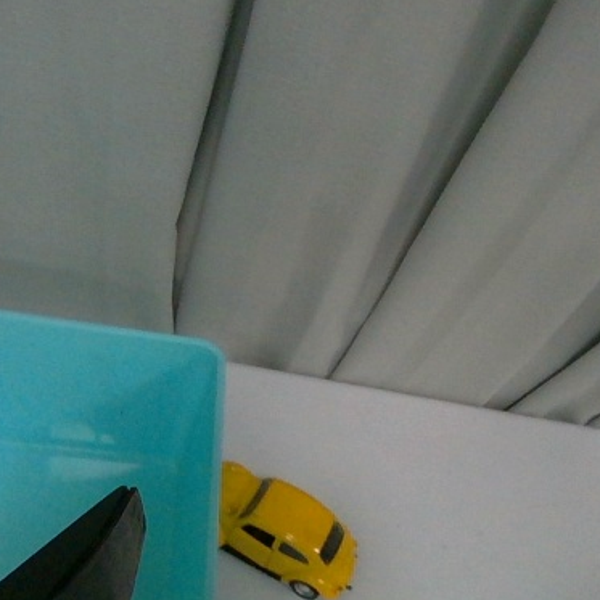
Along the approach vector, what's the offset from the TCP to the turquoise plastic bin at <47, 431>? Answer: About 21.3 cm.
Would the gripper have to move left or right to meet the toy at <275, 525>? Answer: The answer is left.
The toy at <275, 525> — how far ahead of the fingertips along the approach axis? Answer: About 17.4 cm along the axis.
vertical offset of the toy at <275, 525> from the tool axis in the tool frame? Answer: In the tool frame, the vertical correction needed to align with the toy at <275, 525> is 17.9 cm down.
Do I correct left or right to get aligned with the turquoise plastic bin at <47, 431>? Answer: My answer: left.
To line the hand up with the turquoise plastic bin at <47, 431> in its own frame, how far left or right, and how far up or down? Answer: Move the gripper 17.0 cm left and 14.7 cm down.
